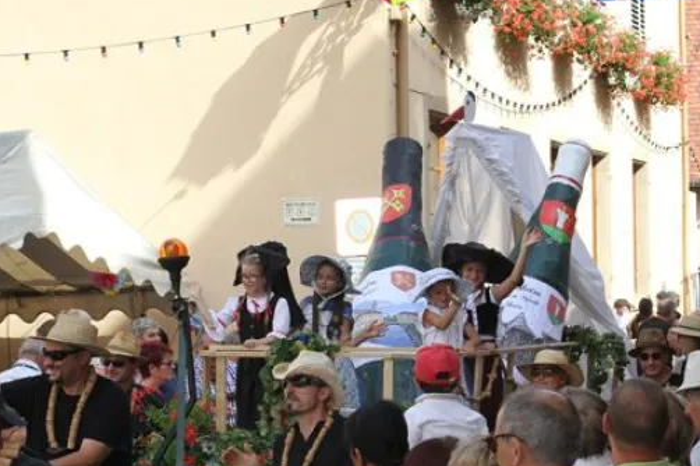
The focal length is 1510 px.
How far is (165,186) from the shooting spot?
15.0 m

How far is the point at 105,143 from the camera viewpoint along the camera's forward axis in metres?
15.2

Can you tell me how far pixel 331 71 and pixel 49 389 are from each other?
806 cm

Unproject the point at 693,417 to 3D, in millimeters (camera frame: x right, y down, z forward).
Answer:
(1289, 693, 5621)

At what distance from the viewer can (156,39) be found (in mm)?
14954

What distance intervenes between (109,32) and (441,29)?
330 centimetres

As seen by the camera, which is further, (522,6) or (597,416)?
(522,6)

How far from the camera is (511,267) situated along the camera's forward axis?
1075 cm

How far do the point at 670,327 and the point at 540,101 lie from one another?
15.6 feet

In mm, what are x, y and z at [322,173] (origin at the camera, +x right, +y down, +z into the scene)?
(-255, -557, 14277)

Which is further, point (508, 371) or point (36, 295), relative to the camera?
point (36, 295)

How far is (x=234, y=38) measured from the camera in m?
14.6

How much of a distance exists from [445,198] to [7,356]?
5.58 meters

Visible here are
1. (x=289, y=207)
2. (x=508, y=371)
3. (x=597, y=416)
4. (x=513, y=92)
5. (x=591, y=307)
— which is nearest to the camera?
(x=597, y=416)

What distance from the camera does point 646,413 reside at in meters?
4.42

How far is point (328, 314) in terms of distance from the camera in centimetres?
959

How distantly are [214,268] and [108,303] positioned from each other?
1464 mm

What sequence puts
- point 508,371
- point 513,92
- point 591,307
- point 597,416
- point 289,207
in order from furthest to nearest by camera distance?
point 513,92 → point 289,207 → point 591,307 → point 508,371 → point 597,416

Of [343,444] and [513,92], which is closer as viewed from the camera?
[343,444]

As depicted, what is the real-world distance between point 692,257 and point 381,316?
1863cm

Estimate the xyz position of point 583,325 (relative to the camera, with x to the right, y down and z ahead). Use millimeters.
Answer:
(1811, 719, 11669)

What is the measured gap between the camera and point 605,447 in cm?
574

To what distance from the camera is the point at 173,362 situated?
1030 centimetres
